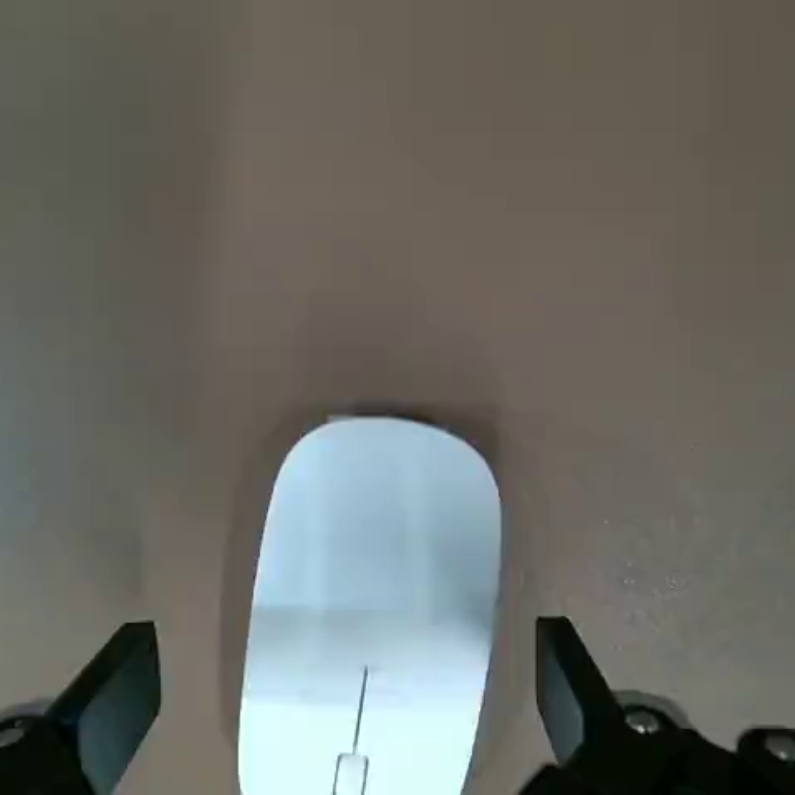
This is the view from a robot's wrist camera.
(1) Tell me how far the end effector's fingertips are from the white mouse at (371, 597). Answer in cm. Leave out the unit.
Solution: 0.9
